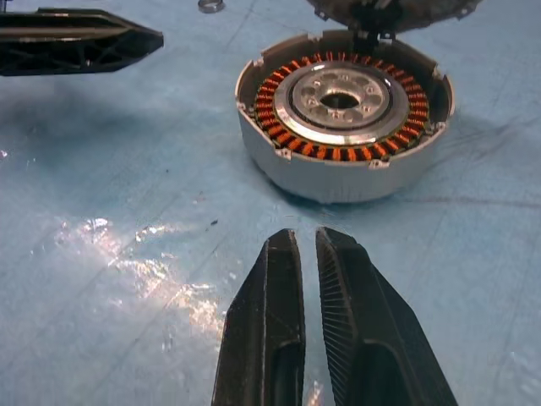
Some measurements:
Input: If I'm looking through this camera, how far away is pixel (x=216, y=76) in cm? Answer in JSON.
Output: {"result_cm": 21.6}
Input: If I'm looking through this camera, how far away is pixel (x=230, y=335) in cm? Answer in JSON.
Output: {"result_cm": 6.5}
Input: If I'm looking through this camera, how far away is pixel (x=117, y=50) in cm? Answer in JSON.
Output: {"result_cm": 15.9}
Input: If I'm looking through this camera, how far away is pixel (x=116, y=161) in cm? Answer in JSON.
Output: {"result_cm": 17.7}
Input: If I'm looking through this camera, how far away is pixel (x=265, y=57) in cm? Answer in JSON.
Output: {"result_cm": 17.3}
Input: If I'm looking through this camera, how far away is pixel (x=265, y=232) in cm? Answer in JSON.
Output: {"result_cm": 14.9}
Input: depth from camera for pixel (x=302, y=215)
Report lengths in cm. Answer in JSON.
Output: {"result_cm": 15.3}
